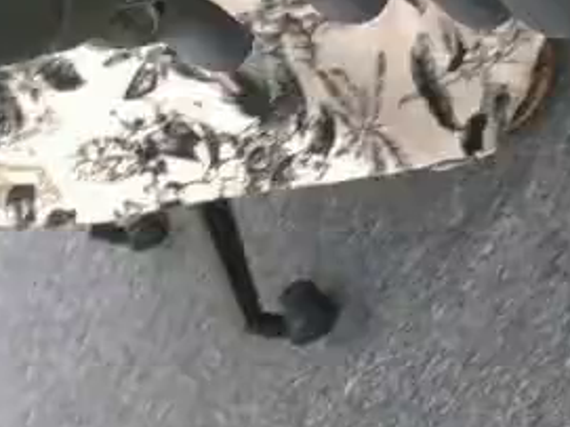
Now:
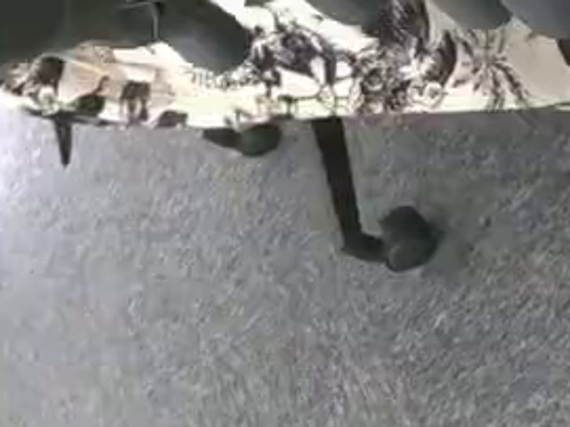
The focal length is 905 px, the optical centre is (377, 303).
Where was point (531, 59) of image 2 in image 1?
[406, 124]
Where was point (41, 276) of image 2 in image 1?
out of view
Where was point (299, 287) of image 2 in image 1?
[205, 374]
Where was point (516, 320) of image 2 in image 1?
[424, 377]
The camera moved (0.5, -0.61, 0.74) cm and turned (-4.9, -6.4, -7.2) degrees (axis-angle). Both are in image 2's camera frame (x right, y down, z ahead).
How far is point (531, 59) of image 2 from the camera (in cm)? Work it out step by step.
Match in image 1: (406, 124)
Lens distortion: small
Corrected for the turn = (406, 124) rotated by (4.9, 6.4, 7.2) degrees = (537, 51)
Disparity in y = 51 - 59 = -8 px, too small to triangulate
Depth ≈ 50.8 cm
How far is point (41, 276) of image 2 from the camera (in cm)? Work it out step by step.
Match in image 1: out of view, so can't triangulate
Depth ≈ 166.9 cm
